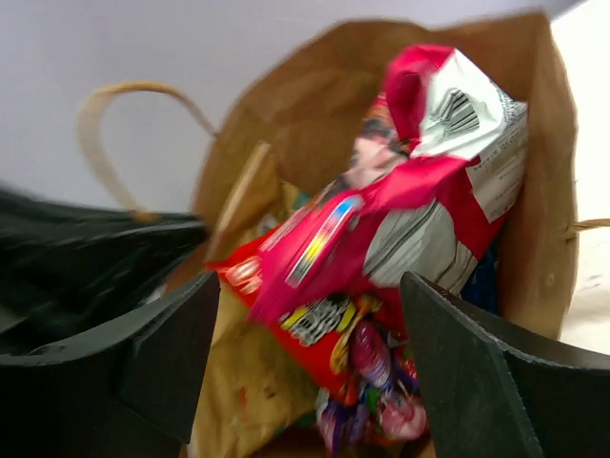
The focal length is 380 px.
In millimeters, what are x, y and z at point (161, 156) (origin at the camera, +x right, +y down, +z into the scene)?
(-190, -99, 470)

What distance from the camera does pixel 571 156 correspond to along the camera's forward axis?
167 mm

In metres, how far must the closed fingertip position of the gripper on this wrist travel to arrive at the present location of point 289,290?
0.04

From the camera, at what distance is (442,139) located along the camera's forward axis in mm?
187

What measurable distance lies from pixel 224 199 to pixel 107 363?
0.18 meters

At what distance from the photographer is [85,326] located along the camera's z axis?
7.00 inches

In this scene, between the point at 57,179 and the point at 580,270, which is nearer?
the point at 580,270

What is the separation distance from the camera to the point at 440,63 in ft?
0.62

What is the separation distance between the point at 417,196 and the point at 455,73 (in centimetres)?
6.6

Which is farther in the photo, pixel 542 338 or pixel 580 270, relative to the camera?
pixel 580 270

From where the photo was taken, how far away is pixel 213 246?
23.8cm

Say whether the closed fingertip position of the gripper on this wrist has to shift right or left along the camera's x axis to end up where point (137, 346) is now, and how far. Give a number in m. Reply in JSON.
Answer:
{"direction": "left", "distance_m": 0.036}

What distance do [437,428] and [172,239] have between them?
0.507 ft

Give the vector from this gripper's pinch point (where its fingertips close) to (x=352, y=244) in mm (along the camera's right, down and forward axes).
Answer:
(21, -13, 41)

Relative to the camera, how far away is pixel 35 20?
1.031 ft

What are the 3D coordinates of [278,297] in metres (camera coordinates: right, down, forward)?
(-0.017, 0.031, 0.187)

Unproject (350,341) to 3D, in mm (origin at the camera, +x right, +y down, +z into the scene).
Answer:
(24, 68, 240)

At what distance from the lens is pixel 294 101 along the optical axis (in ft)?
0.87

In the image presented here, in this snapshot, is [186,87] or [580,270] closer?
[580,270]

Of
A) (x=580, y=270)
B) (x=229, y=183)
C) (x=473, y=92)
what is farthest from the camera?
(x=580, y=270)

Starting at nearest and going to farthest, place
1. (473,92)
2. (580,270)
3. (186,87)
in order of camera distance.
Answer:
(473,92) → (580,270) → (186,87)

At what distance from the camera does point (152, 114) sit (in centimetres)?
42.1

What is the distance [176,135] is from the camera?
456 mm

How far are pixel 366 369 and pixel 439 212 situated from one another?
11.9 centimetres

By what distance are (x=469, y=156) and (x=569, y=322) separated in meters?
0.26

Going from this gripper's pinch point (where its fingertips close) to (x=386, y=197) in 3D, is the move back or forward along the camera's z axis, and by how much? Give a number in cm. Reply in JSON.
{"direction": "forward", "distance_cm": 3.1}

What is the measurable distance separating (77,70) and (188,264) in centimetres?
26.5
